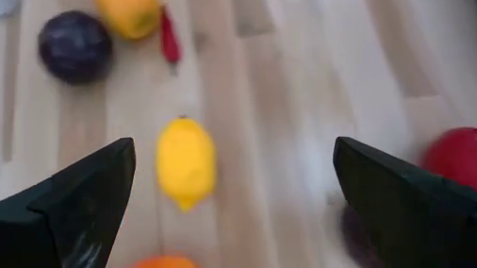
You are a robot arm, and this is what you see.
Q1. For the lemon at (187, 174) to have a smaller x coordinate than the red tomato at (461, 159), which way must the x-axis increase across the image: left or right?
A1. right

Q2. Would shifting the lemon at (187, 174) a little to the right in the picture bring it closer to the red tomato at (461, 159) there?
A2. yes

